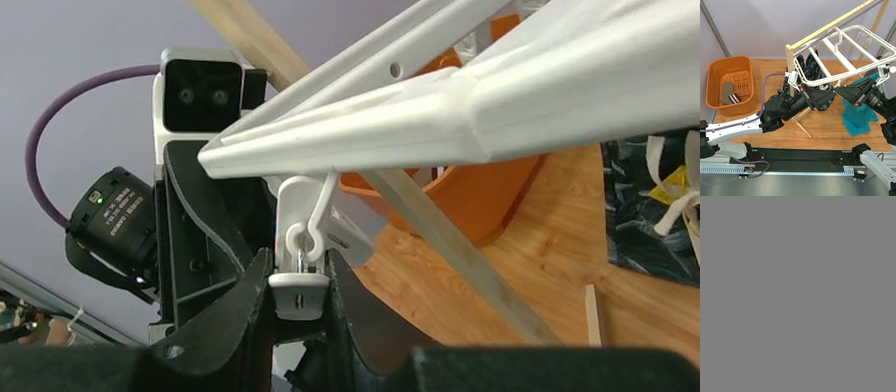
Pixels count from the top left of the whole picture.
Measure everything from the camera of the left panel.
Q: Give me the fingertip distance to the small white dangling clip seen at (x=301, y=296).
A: Approx. 2.7 centimeters
